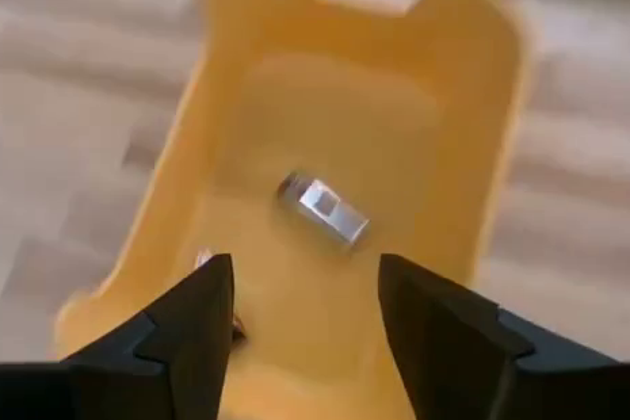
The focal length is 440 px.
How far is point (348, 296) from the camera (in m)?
0.233
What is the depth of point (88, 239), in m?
0.257
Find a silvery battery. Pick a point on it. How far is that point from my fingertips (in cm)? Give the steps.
Where the fingertips would meet: pixel (314, 271), depth ≈ 10.9 cm
Silvery battery: pixel (306, 194), depth ≈ 24.5 cm
Forward = object depth − fingertip depth = 24.5 − 10.9 = 13.6 cm
Right of the fingertips ≈ 0.9 cm
Down from the fingertips ≈ -2.0 cm
Total distance = √(forward² + right² + down²) = √(13.6² + 0.9² + (-2.0)²) = 13.8 cm
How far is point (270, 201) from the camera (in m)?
0.248
